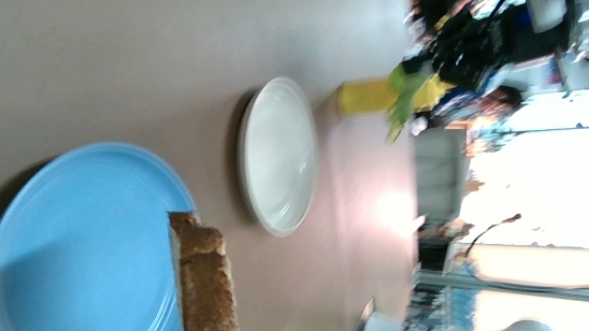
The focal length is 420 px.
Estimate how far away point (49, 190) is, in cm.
28.3
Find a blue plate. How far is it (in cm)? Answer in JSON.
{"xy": [74, 281], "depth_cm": 30.3}
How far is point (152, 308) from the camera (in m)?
0.370
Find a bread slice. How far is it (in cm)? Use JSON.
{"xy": [207, 301], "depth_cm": 12.8}
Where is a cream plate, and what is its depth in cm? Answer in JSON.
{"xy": [277, 155], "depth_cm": 58.6}
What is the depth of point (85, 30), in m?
0.317
